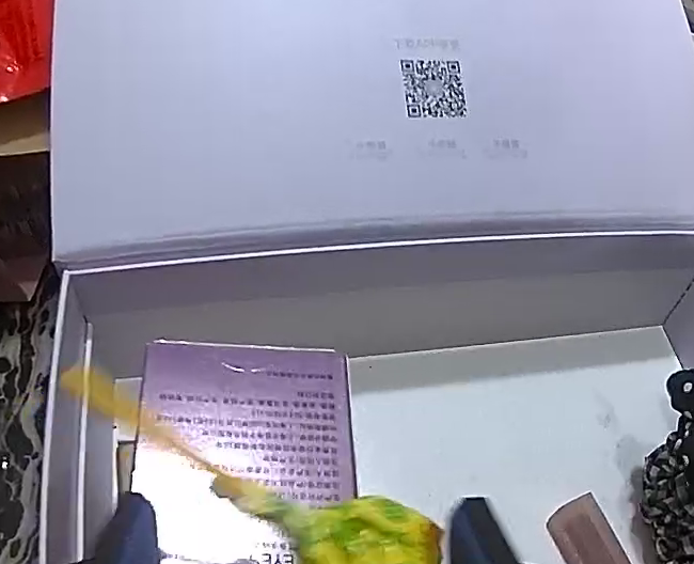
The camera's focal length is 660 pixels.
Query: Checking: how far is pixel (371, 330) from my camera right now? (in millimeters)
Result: 210mm or so.
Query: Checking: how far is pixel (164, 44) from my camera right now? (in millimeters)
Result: 176mm or so.
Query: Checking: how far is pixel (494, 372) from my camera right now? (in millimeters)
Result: 223mm or so.
